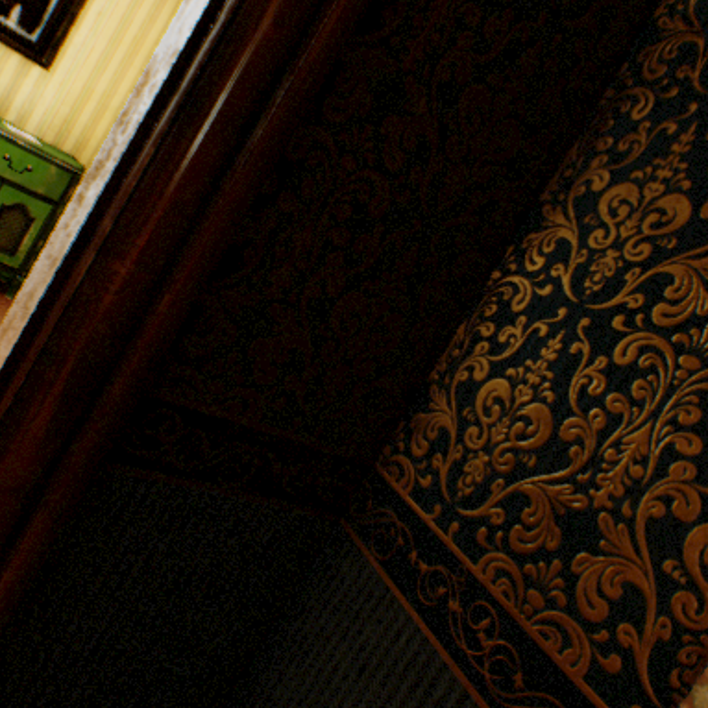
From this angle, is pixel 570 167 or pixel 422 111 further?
pixel 570 167

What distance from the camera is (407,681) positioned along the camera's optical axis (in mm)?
1338

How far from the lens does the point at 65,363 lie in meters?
1.05

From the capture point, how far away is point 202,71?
965 mm

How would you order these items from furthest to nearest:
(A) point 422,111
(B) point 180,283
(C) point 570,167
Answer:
(C) point 570,167 > (A) point 422,111 > (B) point 180,283

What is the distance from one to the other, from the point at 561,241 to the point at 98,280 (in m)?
1.03

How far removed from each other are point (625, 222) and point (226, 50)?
914 millimetres

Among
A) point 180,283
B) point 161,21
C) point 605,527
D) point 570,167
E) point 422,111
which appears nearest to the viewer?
point 180,283

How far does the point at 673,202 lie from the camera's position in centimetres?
123

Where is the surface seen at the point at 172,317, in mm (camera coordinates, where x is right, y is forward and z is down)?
(-324, 1060, -73)

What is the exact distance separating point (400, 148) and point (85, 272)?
668mm

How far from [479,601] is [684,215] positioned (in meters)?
0.91

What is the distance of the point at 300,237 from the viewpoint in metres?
1.20

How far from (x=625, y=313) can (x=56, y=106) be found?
5.33 m

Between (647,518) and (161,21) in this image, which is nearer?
(647,518)

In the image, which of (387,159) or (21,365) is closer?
(21,365)

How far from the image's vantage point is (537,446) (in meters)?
1.29

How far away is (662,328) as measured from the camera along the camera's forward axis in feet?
3.83

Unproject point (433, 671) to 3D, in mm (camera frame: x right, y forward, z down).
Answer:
(168, 1301, 656)

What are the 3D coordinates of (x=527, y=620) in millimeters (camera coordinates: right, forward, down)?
(337, 1190, 506)

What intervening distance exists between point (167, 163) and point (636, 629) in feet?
3.71

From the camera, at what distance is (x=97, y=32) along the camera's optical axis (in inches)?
192

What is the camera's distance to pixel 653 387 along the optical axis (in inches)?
45.2
